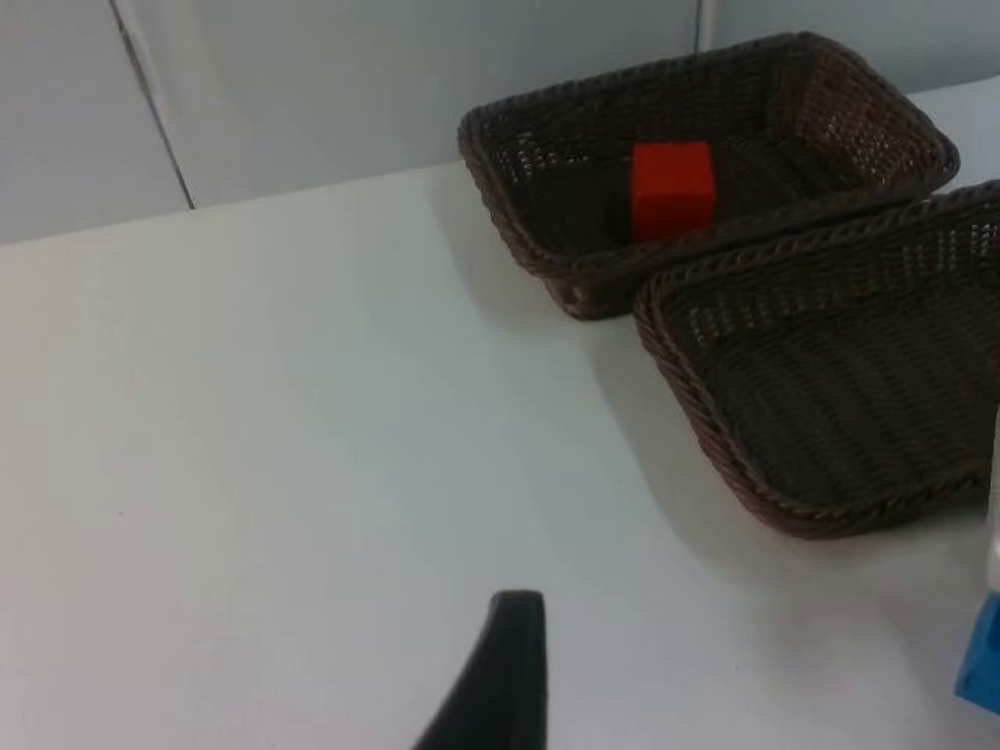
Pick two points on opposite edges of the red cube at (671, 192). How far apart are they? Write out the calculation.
Physical span ≈ 5.1 cm
Opposite edges: (632, 192), (714, 192)
Span in the image = 714 - 632 = 82 px
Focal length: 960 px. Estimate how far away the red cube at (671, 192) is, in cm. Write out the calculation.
Depth = focal length * physical span / span in the image = 960 * 5.1 / 82 = 59.7 cm
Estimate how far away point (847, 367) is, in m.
0.56
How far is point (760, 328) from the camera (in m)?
0.58
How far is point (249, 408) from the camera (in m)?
0.59
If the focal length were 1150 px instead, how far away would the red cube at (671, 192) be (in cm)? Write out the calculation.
Depth = focal length * physical span / span in the image = 1150 * 5.1 / 82 = 71.5 cm
